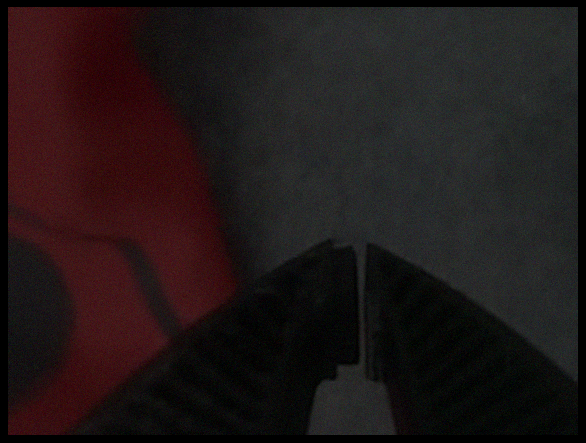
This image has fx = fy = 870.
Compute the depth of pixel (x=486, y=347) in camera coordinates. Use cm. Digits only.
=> 11
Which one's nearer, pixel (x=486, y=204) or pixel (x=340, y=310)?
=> pixel (x=340, y=310)
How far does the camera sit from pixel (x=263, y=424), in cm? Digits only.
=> 10
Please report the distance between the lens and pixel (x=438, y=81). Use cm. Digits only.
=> 17
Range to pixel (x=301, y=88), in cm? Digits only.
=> 17
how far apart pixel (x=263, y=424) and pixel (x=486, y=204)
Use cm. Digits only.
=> 9
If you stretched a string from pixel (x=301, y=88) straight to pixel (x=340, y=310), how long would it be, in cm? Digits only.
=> 6
